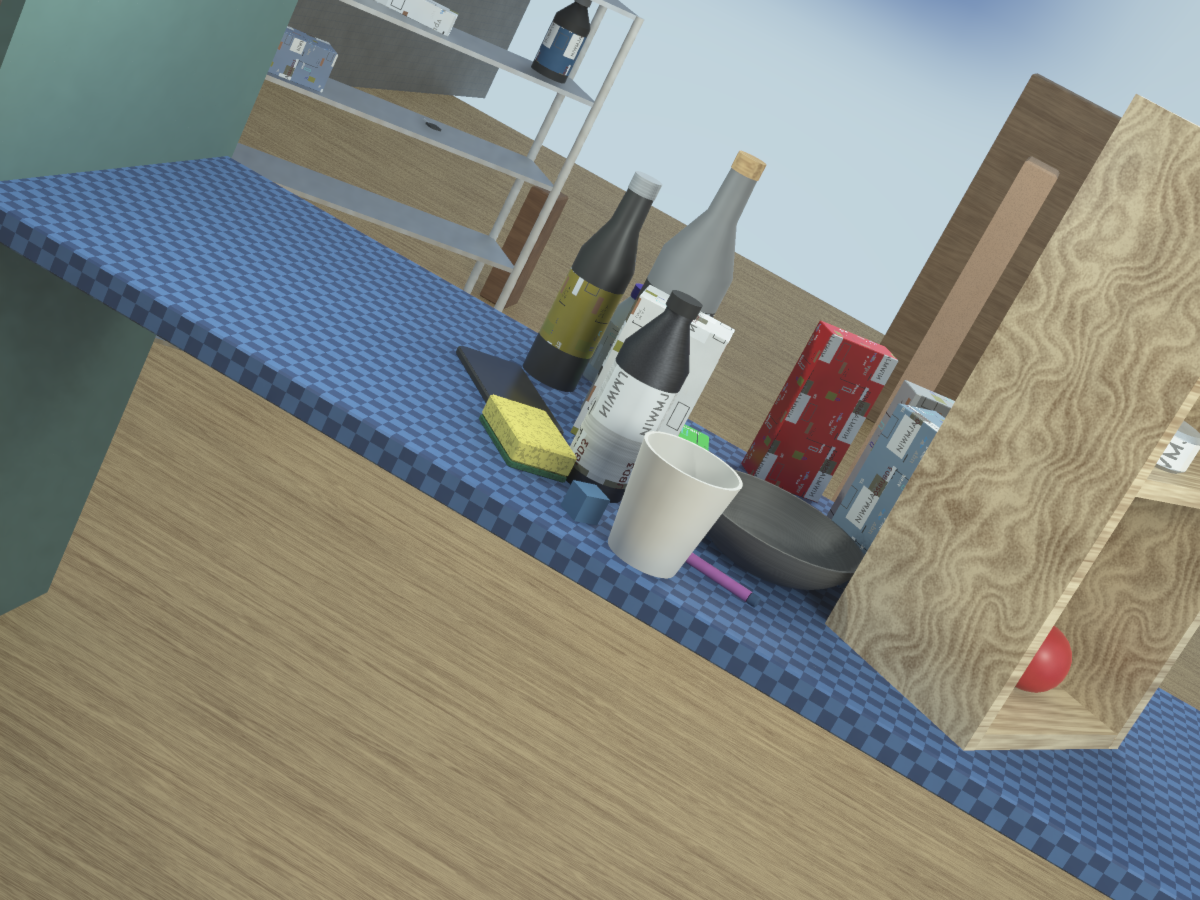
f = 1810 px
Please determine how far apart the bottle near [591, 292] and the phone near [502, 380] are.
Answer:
About 0.13 metres.
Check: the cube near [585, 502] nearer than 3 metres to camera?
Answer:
Yes.
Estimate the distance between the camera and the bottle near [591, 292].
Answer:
About 1.81 metres.
